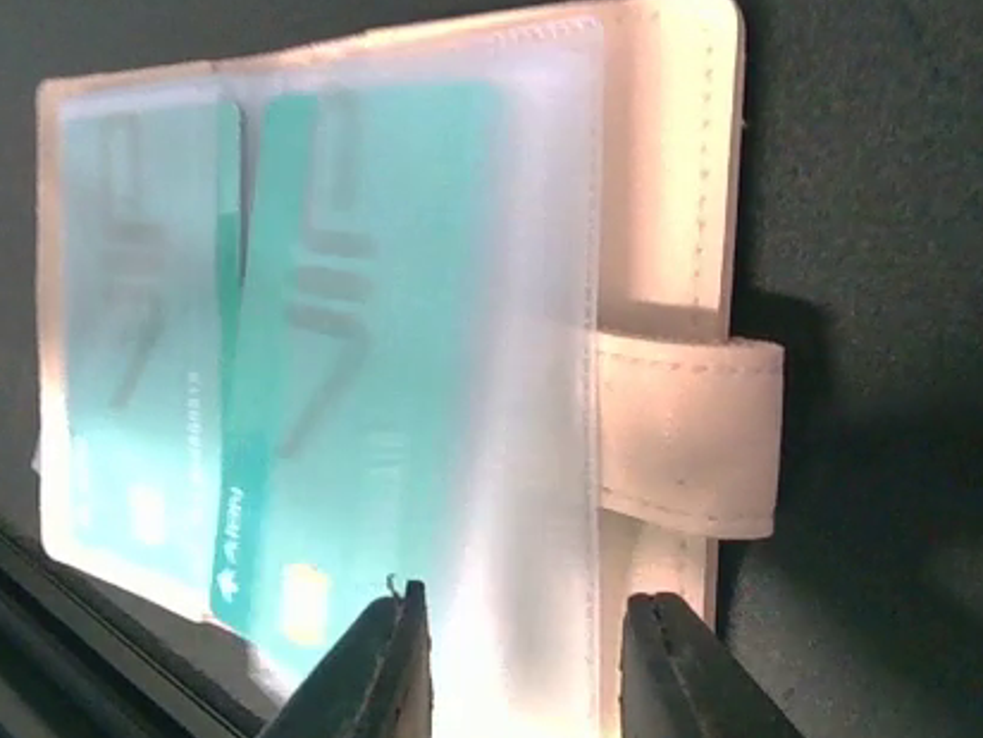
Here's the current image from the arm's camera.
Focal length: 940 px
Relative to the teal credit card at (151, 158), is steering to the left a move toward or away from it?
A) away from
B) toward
B
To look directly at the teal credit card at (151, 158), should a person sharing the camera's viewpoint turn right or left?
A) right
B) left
B
